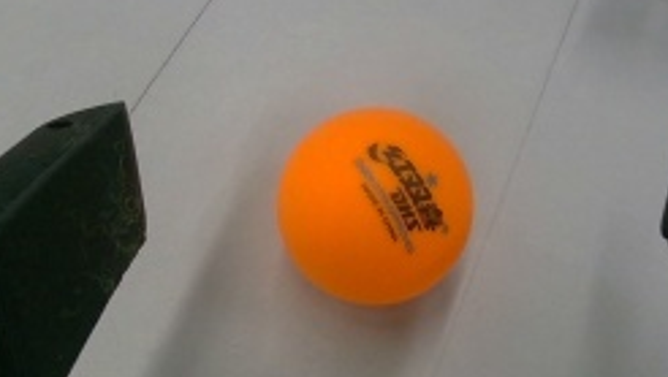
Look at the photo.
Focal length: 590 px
- Please compare point <631, 166> and point <335, 150> and say which is nearer to the camera.
- point <335, 150>
- does the camera sit more than 10 in from point <199, 183>
True or false?
- false
- Can you tell if point <158, 326> is closer to the camera than the orange ping-pong ball at <376, 207>? True or false?
- false
- How far off is point <354, 166> from whoever took this picture?
- 4 in
